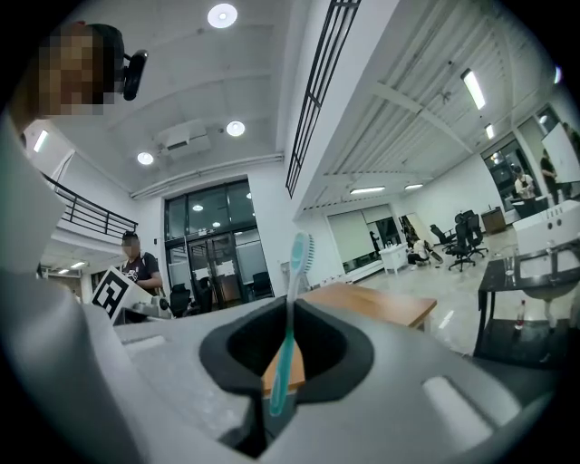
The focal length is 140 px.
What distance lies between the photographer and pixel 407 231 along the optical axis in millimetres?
4176

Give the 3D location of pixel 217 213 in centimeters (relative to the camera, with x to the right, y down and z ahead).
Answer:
(-266.7, -63.3, 456.0)

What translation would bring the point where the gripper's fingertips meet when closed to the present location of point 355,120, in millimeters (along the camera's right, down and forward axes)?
(768, -1370, 1156)

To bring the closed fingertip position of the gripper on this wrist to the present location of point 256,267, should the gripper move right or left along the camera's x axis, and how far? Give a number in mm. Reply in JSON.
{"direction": "left", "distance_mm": 1169}

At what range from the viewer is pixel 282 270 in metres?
4.115

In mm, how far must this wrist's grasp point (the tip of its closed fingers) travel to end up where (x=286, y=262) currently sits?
4192

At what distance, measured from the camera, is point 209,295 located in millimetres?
1570

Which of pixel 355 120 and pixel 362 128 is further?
pixel 362 128

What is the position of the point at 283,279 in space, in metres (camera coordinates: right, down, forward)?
(-0.258, 1.504, 4.050)

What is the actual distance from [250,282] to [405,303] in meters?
4.371

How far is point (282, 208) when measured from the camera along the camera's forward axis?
180.95 inches

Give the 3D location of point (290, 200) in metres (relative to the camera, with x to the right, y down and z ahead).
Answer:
(-0.038, -1.019, 4.522)

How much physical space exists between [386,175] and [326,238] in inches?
106.88

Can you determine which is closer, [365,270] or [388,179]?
[388,179]

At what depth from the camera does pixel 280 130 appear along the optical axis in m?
3.690

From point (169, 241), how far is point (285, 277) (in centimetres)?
437.0

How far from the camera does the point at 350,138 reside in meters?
1.826

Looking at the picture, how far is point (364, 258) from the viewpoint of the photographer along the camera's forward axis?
4766mm

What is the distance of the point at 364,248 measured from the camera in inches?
189.98

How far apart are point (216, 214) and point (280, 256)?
2781 millimetres

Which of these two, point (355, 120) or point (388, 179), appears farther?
point (388, 179)

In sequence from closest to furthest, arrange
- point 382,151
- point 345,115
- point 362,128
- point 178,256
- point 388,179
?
1. point 345,115
2. point 362,128
3. point 382,151
4. point 388,179
5. point 178,256

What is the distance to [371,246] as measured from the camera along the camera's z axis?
4870mm

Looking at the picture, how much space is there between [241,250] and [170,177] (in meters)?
3.925

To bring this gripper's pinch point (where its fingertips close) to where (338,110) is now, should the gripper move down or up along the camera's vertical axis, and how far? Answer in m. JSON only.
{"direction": "up", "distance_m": 1.423}

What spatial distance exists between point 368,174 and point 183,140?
495.0 cm

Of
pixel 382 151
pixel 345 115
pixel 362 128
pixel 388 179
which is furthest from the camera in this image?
pixel 388 179
